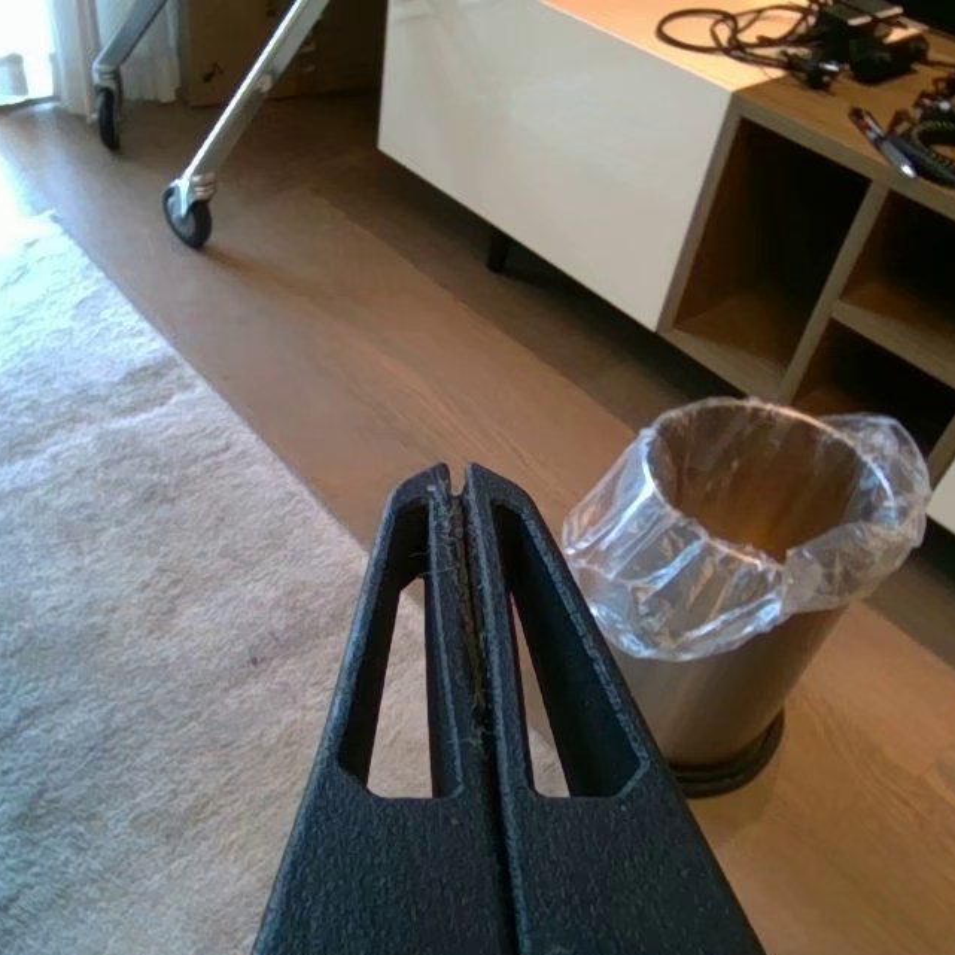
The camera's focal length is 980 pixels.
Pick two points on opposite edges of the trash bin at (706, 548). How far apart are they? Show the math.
Real size ≈ 21.4 cm
Endpoints: (605, 477), (827, 632)
Size in the image = √((827 − 605)² + (632 − 477)²) = 271 px
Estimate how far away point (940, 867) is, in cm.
87.7
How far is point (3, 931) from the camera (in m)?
0.794
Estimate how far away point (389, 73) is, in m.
1.476
